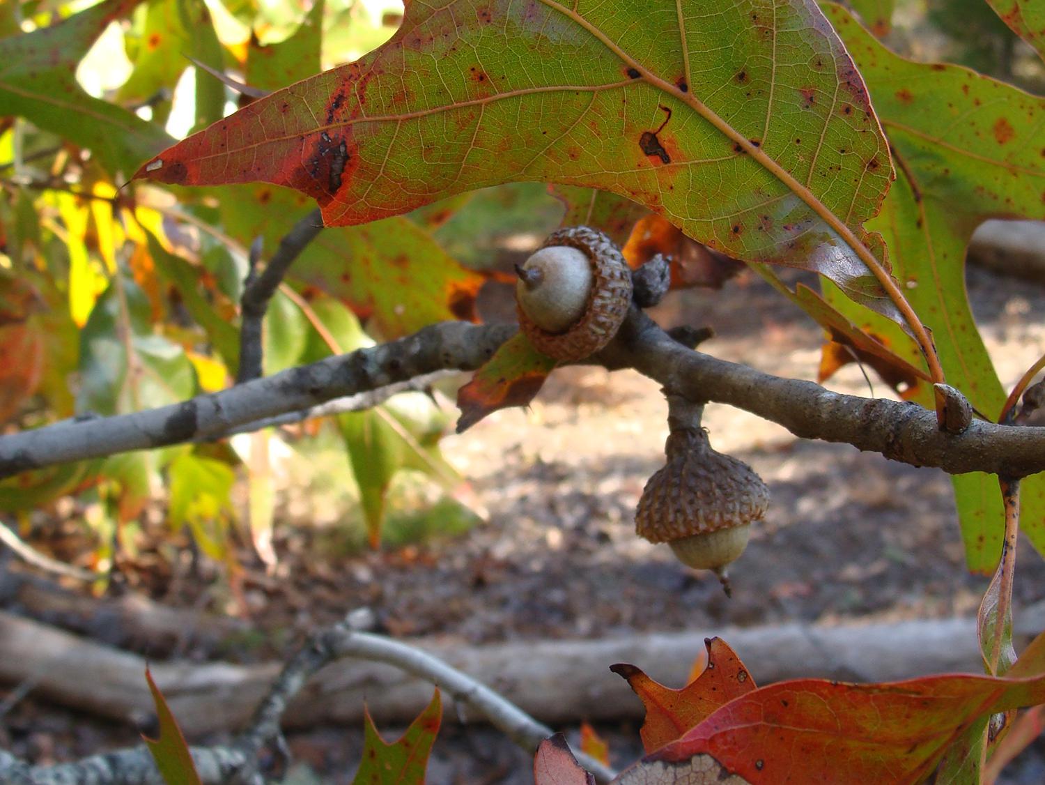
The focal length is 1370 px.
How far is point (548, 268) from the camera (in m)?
0.139
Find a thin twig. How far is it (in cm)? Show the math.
Pixel: (342, 404)
Edges: (196, 440), (457, 374)
Apparent size = √((457 - 196)² + (440 - 374)²) = 269 px
Actual size ≈ 3.5 cm
Depth = focal length · actual size / apparent size = 1370 · 3.5 / 269 = 17.8 cm
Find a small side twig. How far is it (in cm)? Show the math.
Pixel: (267, 288)
Edges: (236, 383), (311, 211)
Apparent size = √((311 - 236)² + (383 - 211)²) = 188 px
Actual size ≈ 2.3 cm
Depth = focal length · actual size / apparent size = 1370 · 2.3 / 188 = 16.8 cm
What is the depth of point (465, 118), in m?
0.127
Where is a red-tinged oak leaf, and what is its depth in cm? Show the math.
Pixel: (689, 697)
Edges: (639, 730), (744, 667)
Apparent size = √((744 - 639)² + (730 - 667)²) = 122 px
Actual size ≈ 1.1 cm
Depth = focal length · actual size / apparent size = 1370 · 1.1 / 122 = 12.4 cm
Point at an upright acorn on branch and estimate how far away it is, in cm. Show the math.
Pixel: (700, 498)
Edges: (677, 397), (727, 592)
Apparent size = √((727 - 677)² + (592 - 397)²) = 201 px
Actual size ≈ 2.0 cm
Depth = focal length · actual size / apparent size = 1370 · 2.0 / 201 = 13.6 cm
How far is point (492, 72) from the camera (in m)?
0.126
